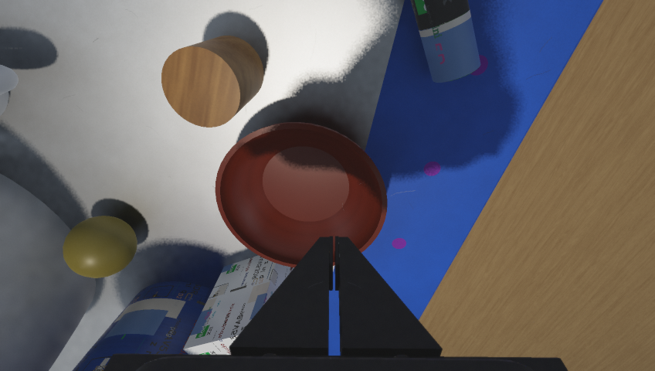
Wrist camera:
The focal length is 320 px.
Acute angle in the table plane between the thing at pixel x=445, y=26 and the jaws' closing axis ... 66 deg
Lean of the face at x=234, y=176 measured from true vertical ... 39 deg
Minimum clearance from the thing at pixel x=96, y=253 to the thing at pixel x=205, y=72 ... 10.9 cm
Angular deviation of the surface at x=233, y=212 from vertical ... 27 deg
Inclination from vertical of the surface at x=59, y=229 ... 11 deg
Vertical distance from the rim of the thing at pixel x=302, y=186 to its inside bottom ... 2.0 cm
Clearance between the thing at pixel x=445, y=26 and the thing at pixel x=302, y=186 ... 4.5 cm
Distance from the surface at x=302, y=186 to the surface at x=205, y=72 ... 8.5 cm
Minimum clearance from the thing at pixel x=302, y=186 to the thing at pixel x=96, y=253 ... 7.4 cm
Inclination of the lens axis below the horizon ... 59 deg
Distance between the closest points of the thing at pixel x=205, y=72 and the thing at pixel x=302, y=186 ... 1.1 cm
